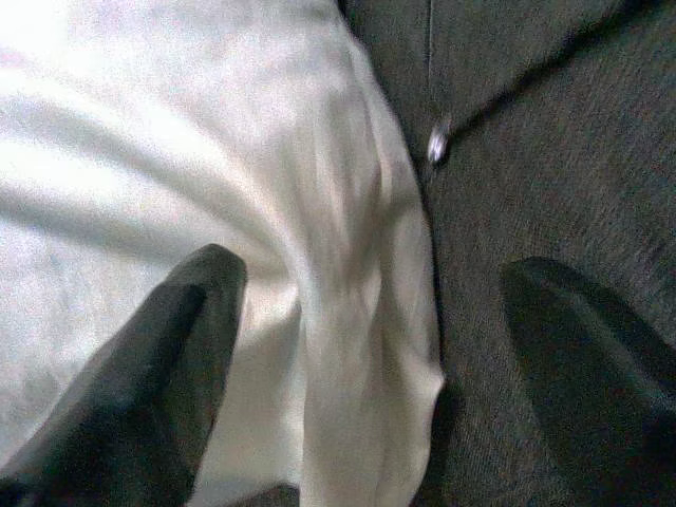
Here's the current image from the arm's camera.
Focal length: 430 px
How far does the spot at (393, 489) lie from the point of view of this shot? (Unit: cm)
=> ~14 centimetres.
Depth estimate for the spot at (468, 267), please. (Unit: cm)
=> ~14 centimetres.
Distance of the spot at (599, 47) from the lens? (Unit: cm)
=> ~10 centimetres.
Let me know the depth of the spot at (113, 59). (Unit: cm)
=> ~15 centimetres.
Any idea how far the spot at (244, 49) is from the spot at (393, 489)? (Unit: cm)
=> ~17 centimetres.
